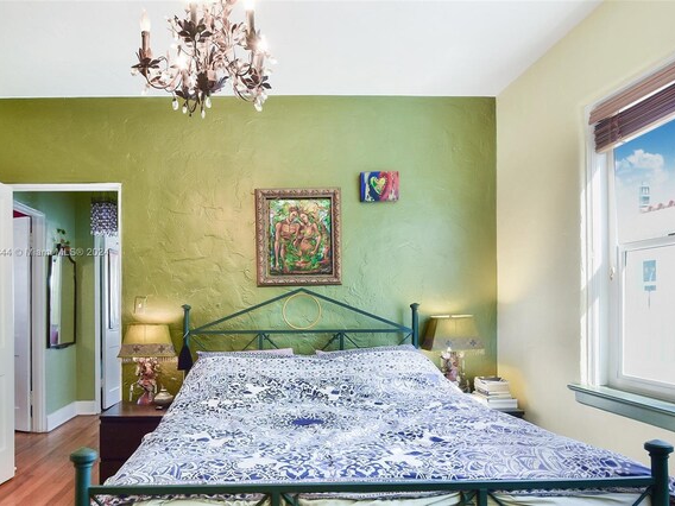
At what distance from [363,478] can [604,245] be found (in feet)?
6.31

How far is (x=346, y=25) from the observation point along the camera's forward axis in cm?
274

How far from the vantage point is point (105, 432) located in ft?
10.0

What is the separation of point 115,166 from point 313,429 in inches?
98.4

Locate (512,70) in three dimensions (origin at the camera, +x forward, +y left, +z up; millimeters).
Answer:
(3334, -1166, 1213)

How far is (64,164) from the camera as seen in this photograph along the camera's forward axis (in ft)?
11.9

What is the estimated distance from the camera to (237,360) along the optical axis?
9.77 feet

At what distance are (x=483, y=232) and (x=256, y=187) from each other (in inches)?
67.3

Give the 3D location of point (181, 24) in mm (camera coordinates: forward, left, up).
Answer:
(1582, 493, 722)

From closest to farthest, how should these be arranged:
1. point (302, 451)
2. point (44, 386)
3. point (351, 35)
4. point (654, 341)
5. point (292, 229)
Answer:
point (302, 451)
point (654, 341)
point (351, 35)
point (292, 229)
point (44, 386)

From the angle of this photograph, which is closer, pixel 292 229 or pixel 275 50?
pixel 275 50

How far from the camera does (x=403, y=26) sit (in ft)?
9.09

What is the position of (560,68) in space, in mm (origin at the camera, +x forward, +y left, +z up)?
(2955, -1313, 1089)

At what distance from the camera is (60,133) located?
3625mm

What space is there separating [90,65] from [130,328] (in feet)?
5.60

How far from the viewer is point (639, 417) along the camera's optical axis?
2277 millimetres

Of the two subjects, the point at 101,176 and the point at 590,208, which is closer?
the point at 590,208

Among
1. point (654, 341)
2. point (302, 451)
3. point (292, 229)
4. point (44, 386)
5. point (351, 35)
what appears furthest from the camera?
point (44, 386)

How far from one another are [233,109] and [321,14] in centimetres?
124

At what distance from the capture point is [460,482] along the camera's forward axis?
1461mm

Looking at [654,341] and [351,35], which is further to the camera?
[351,35]

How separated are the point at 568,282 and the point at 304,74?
2.10m

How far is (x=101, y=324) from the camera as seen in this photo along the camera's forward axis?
17.2 ft
